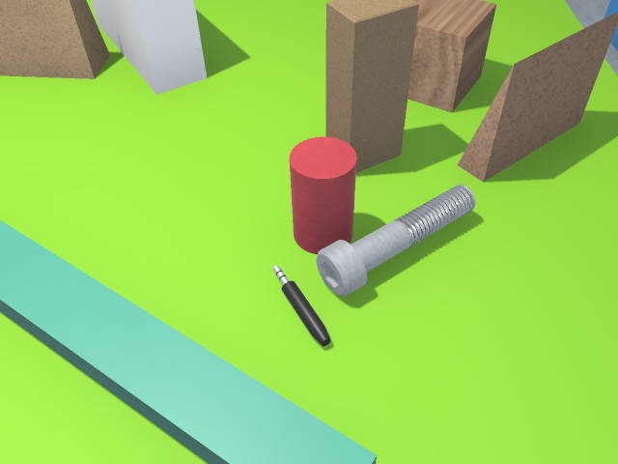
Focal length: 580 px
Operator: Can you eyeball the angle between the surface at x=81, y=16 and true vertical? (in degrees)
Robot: 0
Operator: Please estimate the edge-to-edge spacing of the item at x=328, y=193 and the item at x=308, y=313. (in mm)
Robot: 19
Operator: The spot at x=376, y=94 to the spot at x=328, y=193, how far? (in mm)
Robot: 75
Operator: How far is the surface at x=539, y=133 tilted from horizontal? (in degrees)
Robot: 90
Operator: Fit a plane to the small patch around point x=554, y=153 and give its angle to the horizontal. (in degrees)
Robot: 0
